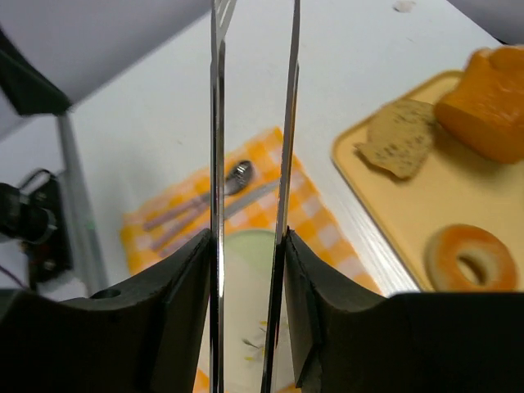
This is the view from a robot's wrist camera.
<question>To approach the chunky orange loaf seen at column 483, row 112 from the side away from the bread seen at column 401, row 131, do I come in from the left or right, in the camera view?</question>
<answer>right</answer>
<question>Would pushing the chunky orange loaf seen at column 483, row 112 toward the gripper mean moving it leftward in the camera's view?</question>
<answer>yes</answer>
